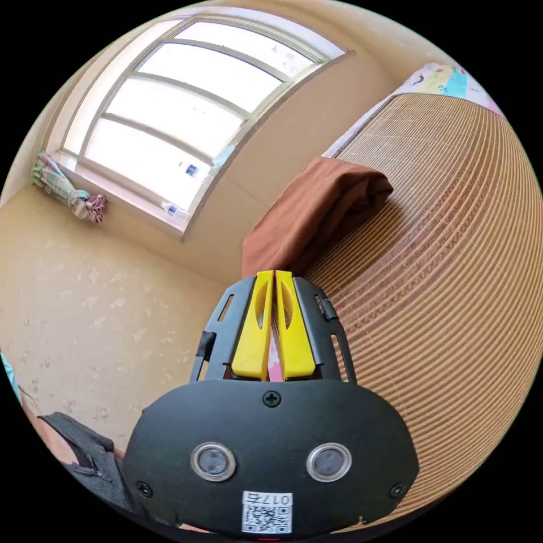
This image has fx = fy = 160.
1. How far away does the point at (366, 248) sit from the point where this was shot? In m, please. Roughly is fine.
0.26 metres
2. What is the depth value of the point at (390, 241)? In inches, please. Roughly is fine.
9 inches
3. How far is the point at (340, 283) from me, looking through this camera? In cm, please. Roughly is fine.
27 centimetres
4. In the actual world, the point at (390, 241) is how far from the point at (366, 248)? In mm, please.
47 millimetres
